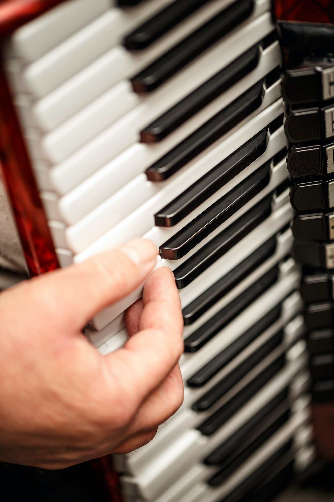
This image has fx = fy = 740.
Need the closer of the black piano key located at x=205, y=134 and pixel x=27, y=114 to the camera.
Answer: Looks like pixel x=27, y=114.
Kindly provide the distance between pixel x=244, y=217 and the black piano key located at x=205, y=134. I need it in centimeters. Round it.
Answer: approx 7 centimeters
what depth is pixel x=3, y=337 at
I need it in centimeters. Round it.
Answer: The depth is 35 centimeters.
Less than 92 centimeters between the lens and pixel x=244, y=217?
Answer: yes
